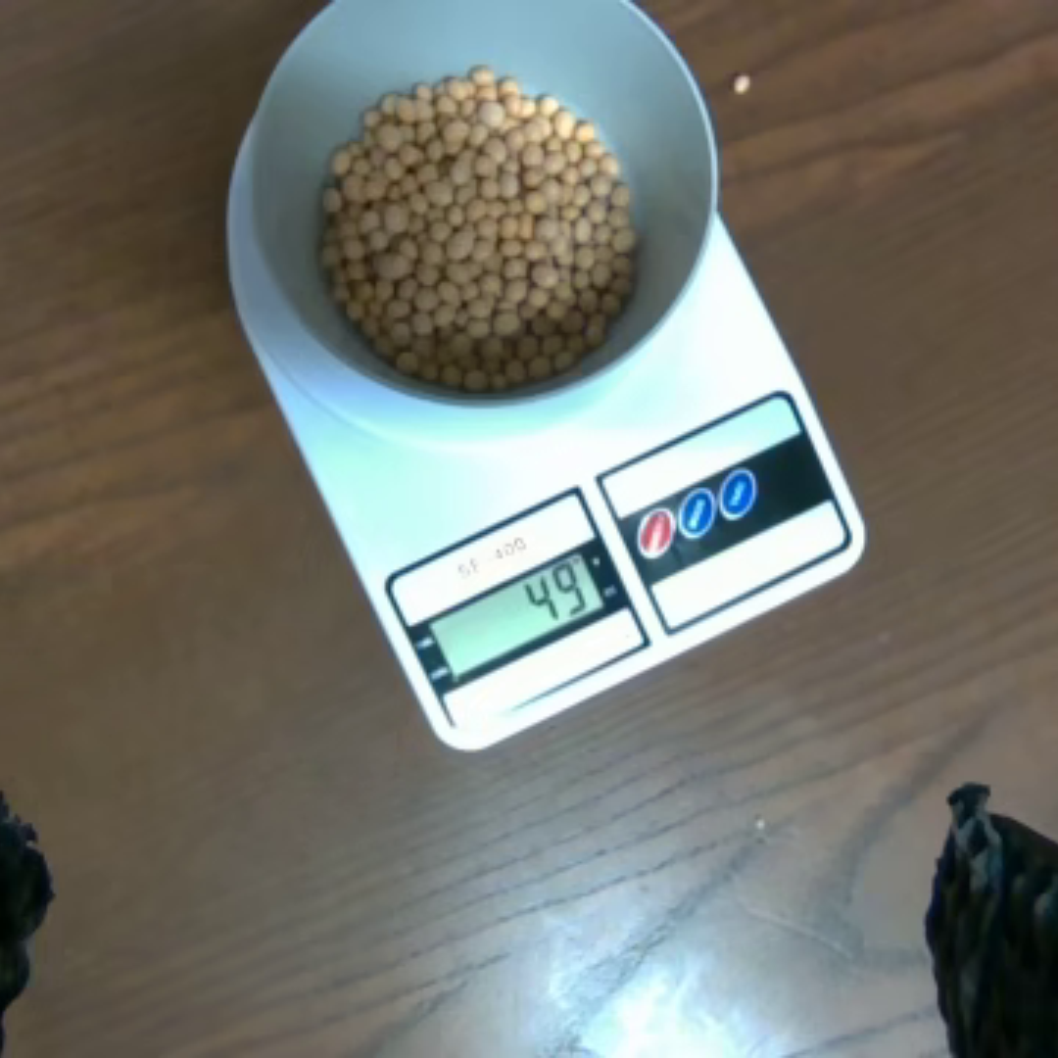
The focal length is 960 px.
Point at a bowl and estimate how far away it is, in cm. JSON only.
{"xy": [583, 48], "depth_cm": 26.3}
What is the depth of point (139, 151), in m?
0.325
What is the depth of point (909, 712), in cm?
31.7
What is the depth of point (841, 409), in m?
0.324
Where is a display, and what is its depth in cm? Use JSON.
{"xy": [542, 603], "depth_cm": 29.9}
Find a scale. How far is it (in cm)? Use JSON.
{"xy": [583, 524], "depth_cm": 29.8}
